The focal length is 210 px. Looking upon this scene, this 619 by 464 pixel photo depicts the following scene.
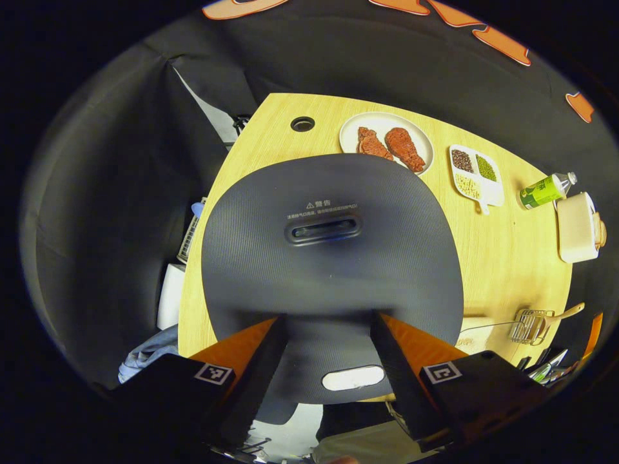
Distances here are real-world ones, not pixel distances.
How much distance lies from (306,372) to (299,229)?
13.2 cm

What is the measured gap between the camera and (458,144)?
0.359 meters

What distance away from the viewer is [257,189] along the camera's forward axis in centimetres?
16.3

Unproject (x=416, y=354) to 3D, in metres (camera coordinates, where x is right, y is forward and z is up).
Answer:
(0.055, 0.079, -0.072)

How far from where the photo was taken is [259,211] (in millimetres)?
158

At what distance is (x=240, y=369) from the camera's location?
0.073m

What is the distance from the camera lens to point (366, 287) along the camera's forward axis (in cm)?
13.8

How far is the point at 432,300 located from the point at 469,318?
0.271 metres

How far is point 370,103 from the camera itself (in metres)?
0.418

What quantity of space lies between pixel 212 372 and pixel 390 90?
2.052ft

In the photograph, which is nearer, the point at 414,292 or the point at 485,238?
the point at 414,292

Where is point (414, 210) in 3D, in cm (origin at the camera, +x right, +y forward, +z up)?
(8.1, 14.4, 1.9)

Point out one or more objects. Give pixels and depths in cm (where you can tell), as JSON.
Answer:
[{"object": "slotted vent", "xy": [325, 231], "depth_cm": 14.8}, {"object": "dark grey rice cooker", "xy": [331, 257], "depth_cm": 14.4}, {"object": "wooden spoon", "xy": [566, 314]}, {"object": "wire chopstick holder", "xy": [530, 326]}]

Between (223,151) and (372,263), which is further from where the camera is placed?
(223,151)

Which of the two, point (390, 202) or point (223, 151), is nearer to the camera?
point (390, 202)

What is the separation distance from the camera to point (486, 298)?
10.77 inches

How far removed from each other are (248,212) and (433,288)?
0.520 feet

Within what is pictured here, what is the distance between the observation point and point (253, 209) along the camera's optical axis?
0.159 m
